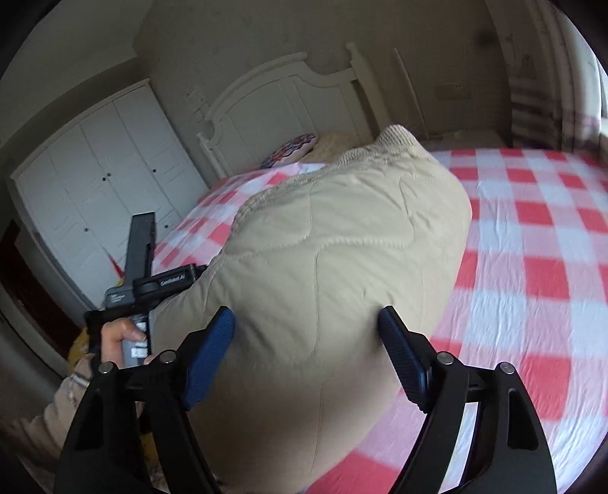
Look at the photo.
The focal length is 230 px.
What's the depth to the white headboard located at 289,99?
120 cm

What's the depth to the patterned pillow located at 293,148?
109 cm

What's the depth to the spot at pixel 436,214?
16 cm

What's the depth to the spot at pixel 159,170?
198 cm

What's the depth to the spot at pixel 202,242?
51 cm

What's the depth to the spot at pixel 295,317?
11 cm

